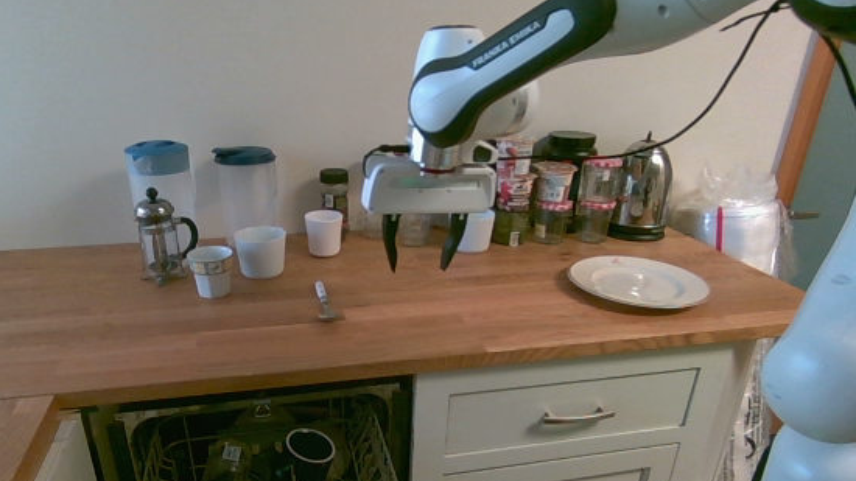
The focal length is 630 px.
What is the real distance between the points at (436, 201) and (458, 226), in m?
0.06
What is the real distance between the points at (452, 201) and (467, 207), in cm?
2.8
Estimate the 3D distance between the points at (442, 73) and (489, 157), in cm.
21.2
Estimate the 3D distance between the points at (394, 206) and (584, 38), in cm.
35.9
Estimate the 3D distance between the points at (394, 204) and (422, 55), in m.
0.20
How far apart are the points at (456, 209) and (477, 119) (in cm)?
22.8
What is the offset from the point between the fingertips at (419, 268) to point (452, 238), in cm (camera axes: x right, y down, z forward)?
4.8, -4.4, -2.2
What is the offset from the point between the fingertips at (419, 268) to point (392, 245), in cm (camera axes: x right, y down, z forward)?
-4.4, -3.2, -4.4
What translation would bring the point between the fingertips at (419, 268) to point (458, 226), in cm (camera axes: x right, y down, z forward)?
5.6, -6.2, -3.0
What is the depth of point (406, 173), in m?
0.88
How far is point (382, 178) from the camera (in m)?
0.87
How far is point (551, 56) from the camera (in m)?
0.62
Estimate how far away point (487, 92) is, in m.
0.67
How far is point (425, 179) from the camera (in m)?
0.89
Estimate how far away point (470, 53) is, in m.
0.67
